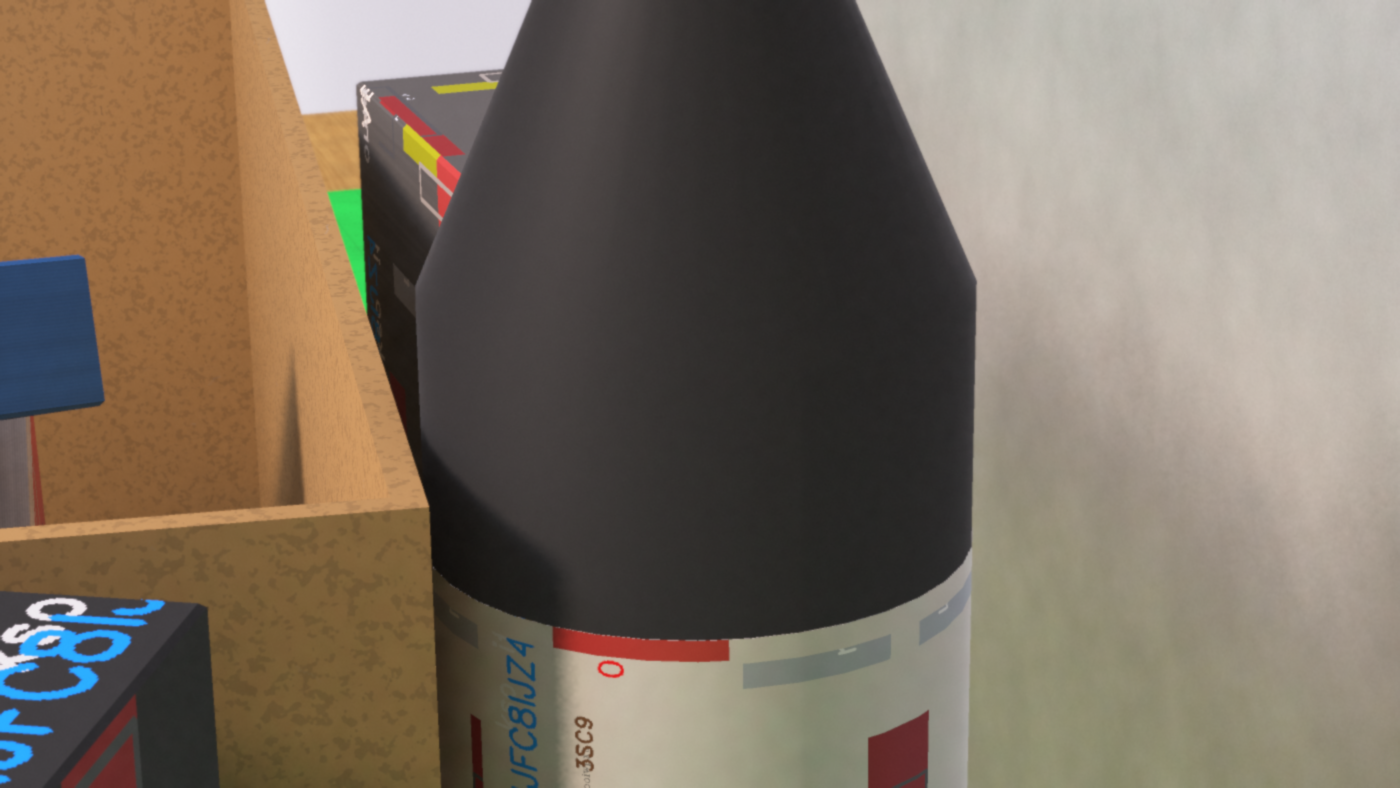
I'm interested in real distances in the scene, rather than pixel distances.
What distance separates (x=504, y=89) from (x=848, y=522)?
2.83 inches

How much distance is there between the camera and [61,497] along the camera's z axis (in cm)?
78.2

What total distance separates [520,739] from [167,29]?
388mm

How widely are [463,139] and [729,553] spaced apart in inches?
6.99

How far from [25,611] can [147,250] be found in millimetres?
431

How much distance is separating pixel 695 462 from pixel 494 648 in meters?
0.042

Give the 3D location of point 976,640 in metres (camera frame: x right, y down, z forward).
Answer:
(0.099, 0.089, 1.097)

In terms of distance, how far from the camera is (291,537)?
377 millimetres

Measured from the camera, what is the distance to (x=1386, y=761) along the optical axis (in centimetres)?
81.9

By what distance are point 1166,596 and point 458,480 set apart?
1.872 feet

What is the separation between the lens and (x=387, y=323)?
0.586m

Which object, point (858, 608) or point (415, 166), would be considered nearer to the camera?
point (858, 608)

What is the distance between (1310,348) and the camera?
2.737 ft

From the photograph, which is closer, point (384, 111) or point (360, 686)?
point (360, 686)

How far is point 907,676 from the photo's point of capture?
40.3cm

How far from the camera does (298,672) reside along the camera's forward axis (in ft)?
1.255

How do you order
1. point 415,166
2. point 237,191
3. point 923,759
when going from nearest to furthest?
point 923,759 → point 415,166 → point 237,191

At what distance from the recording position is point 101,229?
2.500 feet

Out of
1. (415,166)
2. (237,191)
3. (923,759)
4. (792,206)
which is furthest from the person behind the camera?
(237,191)

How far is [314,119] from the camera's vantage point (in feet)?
16.749

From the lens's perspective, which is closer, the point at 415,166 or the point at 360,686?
the point at 360,686

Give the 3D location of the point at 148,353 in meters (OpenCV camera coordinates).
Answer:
(-0.140, -0.010, 0.775)

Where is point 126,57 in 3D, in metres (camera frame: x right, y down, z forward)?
(-0.141, -0.083, 0.750)
